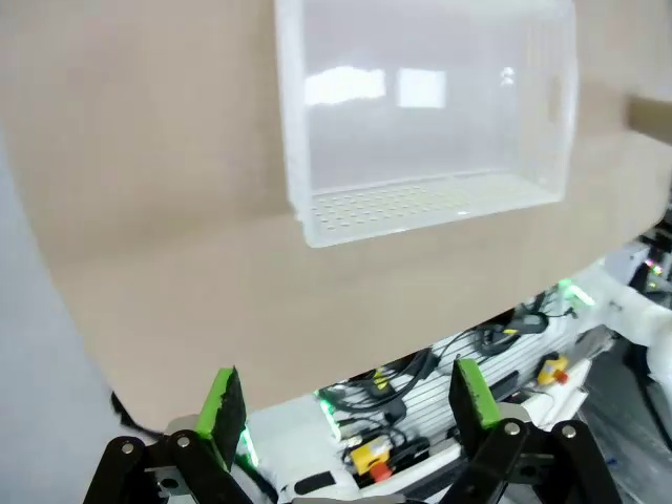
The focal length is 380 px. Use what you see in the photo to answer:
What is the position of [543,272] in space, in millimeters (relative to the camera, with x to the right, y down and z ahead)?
(395, 22, 623)

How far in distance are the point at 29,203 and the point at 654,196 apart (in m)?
1.42

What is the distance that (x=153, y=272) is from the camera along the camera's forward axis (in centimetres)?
30.3

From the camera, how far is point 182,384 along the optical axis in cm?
36.2

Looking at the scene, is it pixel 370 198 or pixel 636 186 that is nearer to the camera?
pixel 370 198

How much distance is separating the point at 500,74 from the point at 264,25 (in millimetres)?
292

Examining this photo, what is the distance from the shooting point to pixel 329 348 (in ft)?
1.43

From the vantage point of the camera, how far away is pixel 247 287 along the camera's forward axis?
35.1cm

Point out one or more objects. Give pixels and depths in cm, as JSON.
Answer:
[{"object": "basket", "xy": [420, 205], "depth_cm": 34.4}]

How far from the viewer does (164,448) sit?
0.09m

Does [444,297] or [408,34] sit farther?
[444,297]

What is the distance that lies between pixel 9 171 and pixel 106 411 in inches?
11.14

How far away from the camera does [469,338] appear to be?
79.6 centimetres

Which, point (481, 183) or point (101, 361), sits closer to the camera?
point (101, 361)

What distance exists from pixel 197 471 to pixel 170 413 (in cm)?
34.1

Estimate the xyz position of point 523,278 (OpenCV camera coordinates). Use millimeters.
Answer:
(332, 31, 589)

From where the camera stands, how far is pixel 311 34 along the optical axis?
281 mm

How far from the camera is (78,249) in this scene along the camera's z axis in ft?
0.87
